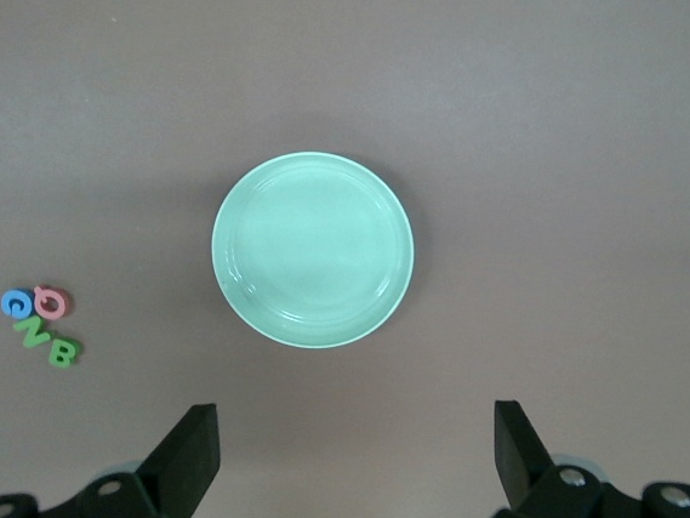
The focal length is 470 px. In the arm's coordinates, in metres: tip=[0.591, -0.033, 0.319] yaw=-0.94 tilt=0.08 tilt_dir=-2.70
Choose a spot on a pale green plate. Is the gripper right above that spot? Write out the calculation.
Pale green plate: pixel (313, 243)
Spot straight below the gripper: (378, 237)
Offset right in the picture ≈ -0.066 m
Offset up in the picture ≈ -0.005 m
Picture right, in the arm's axes = (cos(yaw), sin(yaw)) = (cos(-0.94), sin(-0.94)) = (0.590, -0.808)
Picture up, in the arm's axes = (-sin(yaw), cos(yaw)) = (0.808, 0.590)
Move = offset right × picture right + offset up × picture up = -0.066 × (0.590, -0.808) + (-0.005) × (0.808, 0.590) = (-0.043, 0.050) m
Goal = tip + move = (0.591, -0.033) + (-0.043, 0.050) = (0.548, 0.017) m
Distance to move = √((-0.043)² + 0.050²) = 0.066 m
Lined up (within 0.02 m)? 0.066 ≥ 0.02, so no
